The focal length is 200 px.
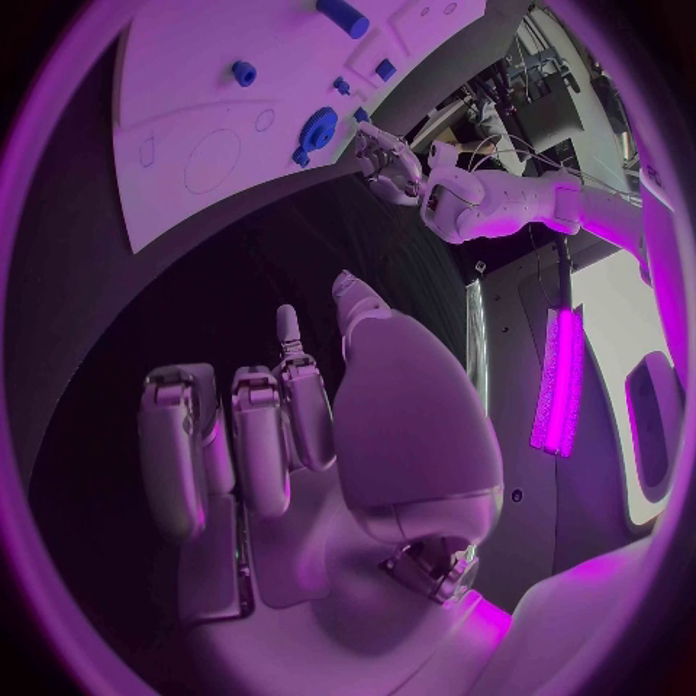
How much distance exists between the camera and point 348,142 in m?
0.312

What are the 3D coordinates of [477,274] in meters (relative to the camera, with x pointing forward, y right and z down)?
(2.574, 2.127, -0.926)

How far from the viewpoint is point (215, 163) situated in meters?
0.134

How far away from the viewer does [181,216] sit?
0.147m

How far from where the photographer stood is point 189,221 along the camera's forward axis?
0.587 ft

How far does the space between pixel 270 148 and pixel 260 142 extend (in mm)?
24

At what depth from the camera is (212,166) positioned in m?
0.134

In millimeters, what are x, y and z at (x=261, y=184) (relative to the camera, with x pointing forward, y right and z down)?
(259, -131, -211)

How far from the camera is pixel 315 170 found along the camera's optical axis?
1.144 feet

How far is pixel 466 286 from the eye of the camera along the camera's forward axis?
2727 mm

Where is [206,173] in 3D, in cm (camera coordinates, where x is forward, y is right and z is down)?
(13.4, -13.3, -13.7)

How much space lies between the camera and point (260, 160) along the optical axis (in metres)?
0.185

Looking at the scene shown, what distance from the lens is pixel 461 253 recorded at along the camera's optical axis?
2.533 metres
